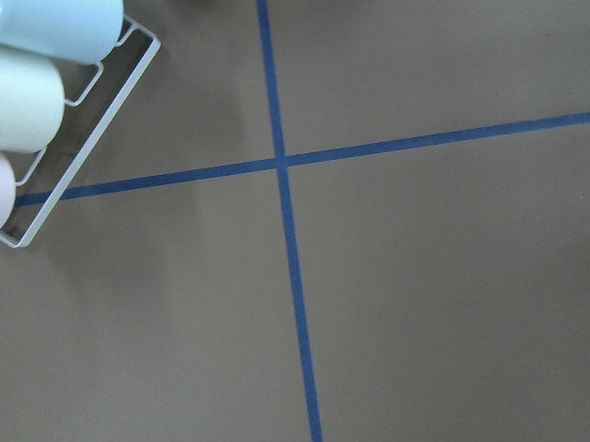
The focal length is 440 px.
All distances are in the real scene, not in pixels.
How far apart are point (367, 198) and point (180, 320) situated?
0.205m

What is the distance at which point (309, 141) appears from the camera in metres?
0.404

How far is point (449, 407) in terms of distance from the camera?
0.395 metres

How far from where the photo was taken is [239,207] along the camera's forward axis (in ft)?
1.323

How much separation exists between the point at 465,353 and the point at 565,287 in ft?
0.355

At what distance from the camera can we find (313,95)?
0.405m

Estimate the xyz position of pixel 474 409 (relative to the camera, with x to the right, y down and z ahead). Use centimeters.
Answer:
(16.2, 17.0, 39.4)

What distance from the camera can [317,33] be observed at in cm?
40.6

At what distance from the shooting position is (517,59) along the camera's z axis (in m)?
0.402

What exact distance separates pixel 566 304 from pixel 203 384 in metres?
0.337

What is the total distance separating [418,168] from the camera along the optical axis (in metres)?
0.401

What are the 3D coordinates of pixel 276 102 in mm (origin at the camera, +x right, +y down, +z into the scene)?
(-17, -110, 405)

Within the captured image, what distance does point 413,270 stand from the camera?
39.9 centimetres

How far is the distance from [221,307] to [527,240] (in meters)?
0.285

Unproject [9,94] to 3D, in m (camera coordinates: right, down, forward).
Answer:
(-0.185, -0.082, 0.283)

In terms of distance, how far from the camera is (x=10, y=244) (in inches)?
15.73

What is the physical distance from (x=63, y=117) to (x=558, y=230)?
1.530ft

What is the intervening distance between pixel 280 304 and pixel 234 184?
0.118m
